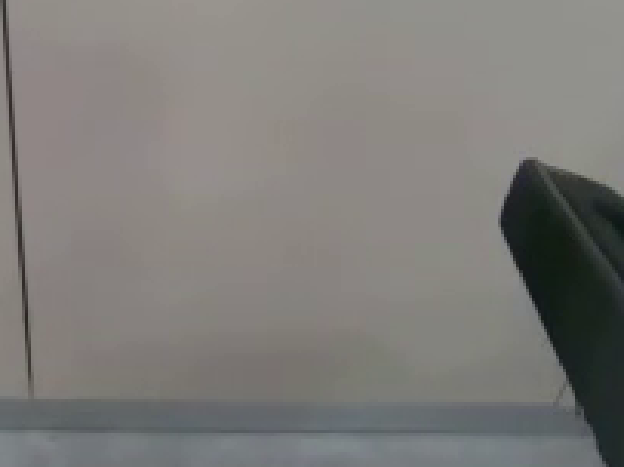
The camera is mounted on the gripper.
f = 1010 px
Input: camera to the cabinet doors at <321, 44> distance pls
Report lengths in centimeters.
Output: approximately 56.5cm
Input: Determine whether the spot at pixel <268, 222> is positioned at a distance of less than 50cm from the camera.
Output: no
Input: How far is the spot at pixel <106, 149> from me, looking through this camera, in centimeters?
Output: approximately 59.1cm
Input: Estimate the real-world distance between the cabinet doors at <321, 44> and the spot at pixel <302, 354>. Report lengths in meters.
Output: approximately 0.265m
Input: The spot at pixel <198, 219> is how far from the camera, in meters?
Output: approximately 0.640m
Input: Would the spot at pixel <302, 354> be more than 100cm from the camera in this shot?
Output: no
